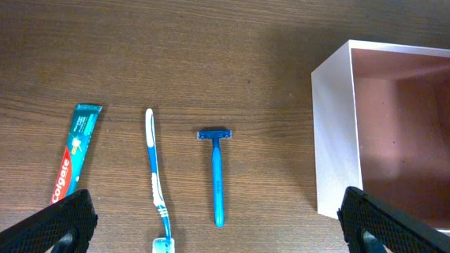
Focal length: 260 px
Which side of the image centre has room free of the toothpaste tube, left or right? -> right
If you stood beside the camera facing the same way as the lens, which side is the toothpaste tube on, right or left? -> left
